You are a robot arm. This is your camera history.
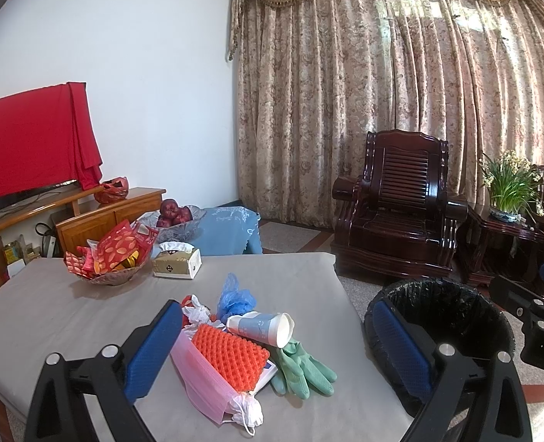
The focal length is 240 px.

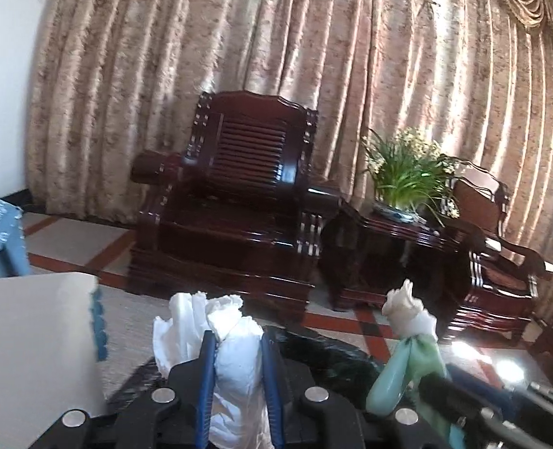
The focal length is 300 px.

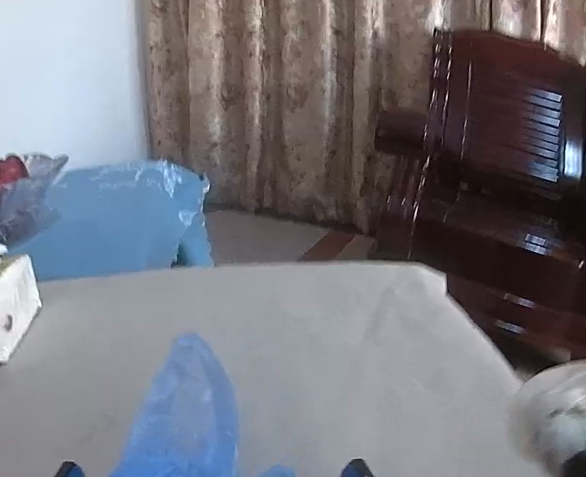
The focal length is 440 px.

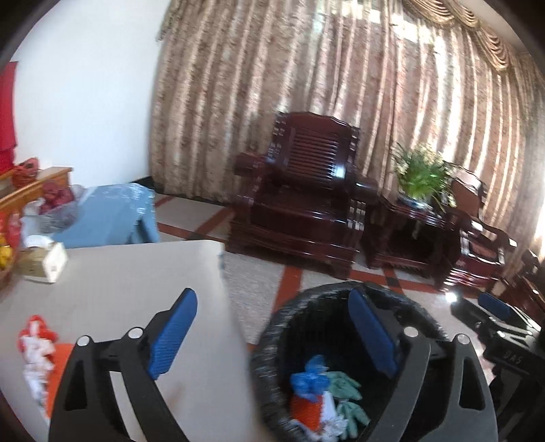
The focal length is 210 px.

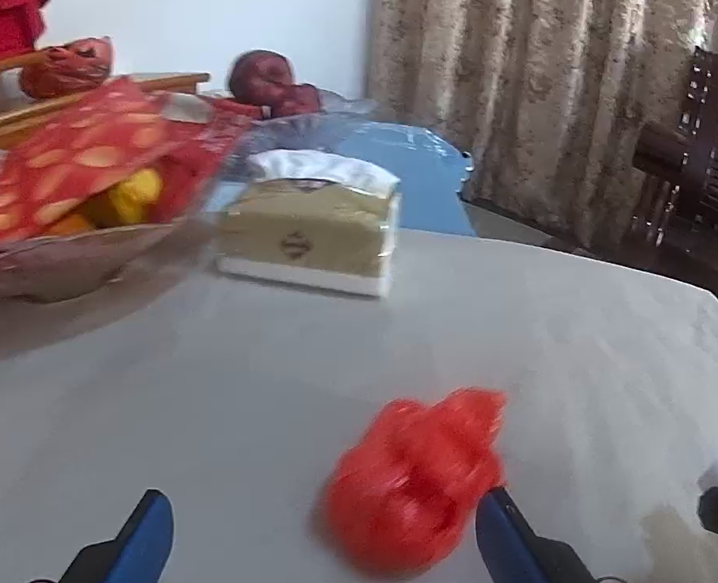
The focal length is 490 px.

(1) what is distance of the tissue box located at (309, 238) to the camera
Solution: 31.5 centimeters
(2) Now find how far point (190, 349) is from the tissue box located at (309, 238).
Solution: 10.5 centimeters
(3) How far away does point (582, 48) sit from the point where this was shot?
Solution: 163.1 centimeters
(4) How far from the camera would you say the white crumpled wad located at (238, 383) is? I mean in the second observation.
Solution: 9.4 centimeters
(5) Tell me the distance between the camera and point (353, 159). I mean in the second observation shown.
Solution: 179.8 centimeters
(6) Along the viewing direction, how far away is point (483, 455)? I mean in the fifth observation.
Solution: 15.9 centimeters
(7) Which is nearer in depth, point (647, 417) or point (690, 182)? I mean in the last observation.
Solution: point (647, 417)
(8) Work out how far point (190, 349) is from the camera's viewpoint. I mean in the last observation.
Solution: 26.5 centimeters
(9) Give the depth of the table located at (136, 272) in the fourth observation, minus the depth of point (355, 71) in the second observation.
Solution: -133.7 centimeters
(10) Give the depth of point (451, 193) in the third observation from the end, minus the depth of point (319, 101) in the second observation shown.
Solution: -29.9 centimeters
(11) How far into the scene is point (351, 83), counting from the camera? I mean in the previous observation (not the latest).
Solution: 138.3 centimeters
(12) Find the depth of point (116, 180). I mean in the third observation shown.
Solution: 76.0 centimeters
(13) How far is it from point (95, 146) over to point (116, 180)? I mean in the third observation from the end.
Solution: 154.0 centimeters
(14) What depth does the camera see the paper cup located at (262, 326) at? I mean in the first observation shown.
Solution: 29.4 centimeters
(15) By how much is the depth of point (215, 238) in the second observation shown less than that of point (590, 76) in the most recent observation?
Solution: 55.6 centimeters
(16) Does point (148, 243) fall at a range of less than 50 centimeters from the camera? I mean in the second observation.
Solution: no
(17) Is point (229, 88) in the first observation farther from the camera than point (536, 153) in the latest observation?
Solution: yes
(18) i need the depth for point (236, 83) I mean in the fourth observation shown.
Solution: 155.8 centimeters
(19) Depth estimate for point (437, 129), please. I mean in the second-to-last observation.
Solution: 134.2 centimeters
